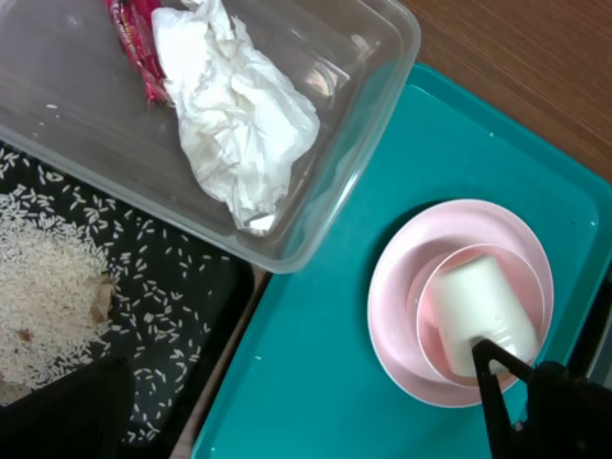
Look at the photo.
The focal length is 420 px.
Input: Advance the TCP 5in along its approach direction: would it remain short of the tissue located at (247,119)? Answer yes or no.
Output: yes
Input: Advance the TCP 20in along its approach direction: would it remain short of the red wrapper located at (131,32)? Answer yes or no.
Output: no
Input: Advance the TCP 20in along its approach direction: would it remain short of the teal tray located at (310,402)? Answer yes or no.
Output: no
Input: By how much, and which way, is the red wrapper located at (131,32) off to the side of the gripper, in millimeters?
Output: left 134
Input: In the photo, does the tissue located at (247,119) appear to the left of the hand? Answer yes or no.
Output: yes
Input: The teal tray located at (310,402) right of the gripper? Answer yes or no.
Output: no
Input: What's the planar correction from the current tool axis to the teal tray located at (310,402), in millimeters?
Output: left 20, down 220
